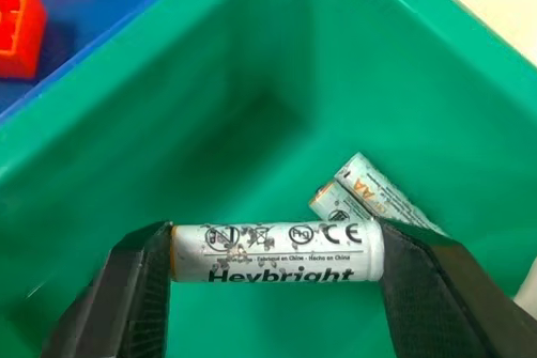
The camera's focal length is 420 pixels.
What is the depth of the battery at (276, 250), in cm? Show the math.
Physical span ≈ 1.4 cm
Opposite edges: (276, 223), (278, 281)
Span in the image = √((278 − 276)² + (281 − 223)²) = 58 px
Distance = focal length × physical span ÷ span in the image = 420 × 1.4 ÷ 58 = 10.1 cm
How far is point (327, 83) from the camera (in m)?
0.148
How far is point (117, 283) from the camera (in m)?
0.070
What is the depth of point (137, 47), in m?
0.096
